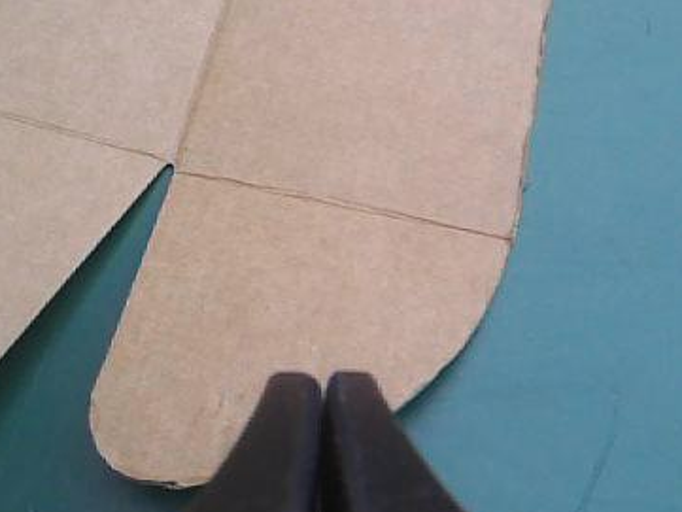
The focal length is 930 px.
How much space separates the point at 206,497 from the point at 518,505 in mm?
152

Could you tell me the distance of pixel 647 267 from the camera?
0.822 ft

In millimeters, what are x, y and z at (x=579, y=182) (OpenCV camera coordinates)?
(65, -20, 259)

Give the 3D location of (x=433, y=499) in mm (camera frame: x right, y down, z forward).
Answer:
(9, 23, 90)

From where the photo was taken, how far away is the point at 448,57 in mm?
264

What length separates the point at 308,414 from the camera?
0.11 m

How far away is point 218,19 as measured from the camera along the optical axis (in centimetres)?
26.6

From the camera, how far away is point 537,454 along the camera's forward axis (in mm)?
231

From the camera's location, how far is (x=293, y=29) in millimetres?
266

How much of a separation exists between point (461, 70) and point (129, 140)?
95mm

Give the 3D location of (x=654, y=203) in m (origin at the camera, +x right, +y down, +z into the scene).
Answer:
(0.085, -0.015, 0.257)

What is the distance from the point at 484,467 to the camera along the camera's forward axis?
0.749 feet

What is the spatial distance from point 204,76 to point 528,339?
0.11 m

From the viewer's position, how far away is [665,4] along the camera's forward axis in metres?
0.28

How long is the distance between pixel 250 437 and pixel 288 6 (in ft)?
0.63

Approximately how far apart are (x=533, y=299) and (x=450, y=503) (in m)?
0.16

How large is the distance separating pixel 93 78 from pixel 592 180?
0.14 metres

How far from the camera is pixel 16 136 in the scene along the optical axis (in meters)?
0.24
